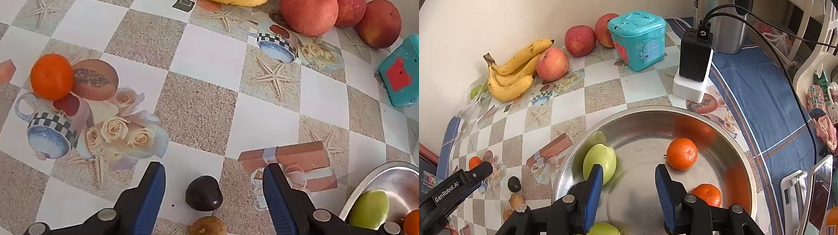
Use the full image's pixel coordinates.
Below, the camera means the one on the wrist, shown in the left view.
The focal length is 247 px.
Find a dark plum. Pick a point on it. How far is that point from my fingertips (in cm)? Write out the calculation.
Where the fingertips would meet: pixel (211, 166), depth ≈ 13.1 cm
Dark plum: pixel (203, 193), depth ≈ 16.5 cm
Ahead = object depth - fingertip depth = 16.5 - 13.1 = 3.4 cm
Right of the fingertips ≈ -0.5 cm
Down from the fingertips ≈ 2.9 cm
Straight-line distance = sqrt(ahead^2 + right^2 + down^2) = sqrt(3.4^2 + (-0.5)^2 + 2.9^2) = 4.5 cm
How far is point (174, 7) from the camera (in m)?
0.252
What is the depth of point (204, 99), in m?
0.213
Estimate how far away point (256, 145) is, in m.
0.207
